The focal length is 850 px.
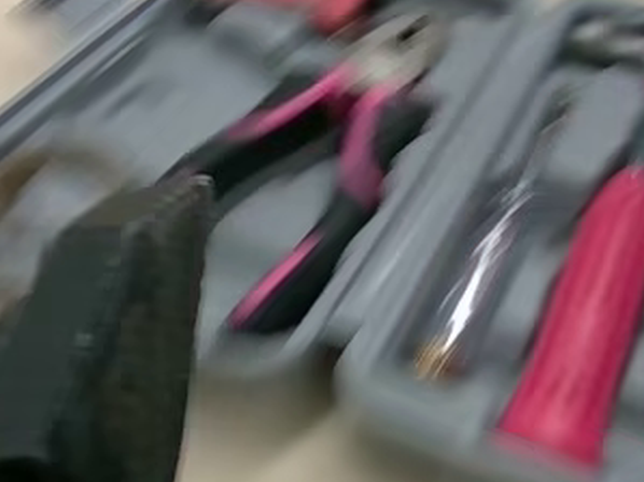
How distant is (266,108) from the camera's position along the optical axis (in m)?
0.246

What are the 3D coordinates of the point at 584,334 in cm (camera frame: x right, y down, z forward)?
(6.0, 2.2, 19.0)

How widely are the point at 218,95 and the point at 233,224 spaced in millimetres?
58

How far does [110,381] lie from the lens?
2.63 inches

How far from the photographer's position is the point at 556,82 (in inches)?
10.28

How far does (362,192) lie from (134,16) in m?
0.119

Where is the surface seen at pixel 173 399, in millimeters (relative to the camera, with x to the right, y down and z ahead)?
(-14, 15, 82)

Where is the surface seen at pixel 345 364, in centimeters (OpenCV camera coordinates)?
(0.5, 2.7, 18.7)

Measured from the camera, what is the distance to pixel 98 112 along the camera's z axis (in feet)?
0.896

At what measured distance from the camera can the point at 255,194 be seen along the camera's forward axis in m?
0.240

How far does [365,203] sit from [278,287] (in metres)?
0.035

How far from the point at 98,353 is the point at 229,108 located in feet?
0.685

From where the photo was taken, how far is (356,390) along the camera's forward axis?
183 mm

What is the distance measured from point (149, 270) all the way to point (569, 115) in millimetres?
196

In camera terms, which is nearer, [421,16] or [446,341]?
[446,341]

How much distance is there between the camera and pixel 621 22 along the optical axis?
0.275m

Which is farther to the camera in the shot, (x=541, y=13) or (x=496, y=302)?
(x=541, y=13)

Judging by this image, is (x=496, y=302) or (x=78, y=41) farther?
(x=78, y=41)

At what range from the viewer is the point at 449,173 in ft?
0.732

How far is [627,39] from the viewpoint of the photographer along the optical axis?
0.888ft

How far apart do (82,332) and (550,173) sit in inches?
7.23
